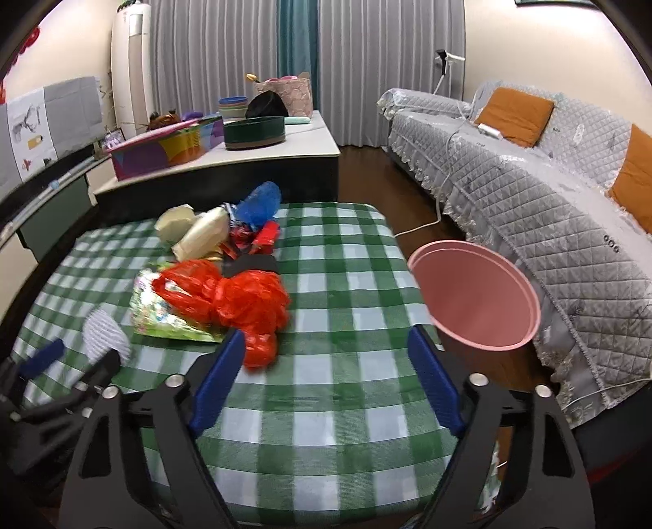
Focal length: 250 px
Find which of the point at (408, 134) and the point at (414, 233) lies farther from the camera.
The point at (408, 134)

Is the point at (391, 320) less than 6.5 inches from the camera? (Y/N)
N

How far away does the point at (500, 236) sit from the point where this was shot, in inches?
25.0 inches

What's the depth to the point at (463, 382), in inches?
2.7 inches

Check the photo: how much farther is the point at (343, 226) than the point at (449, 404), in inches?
13.3 inches

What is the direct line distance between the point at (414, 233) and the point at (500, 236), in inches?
16.0 inches

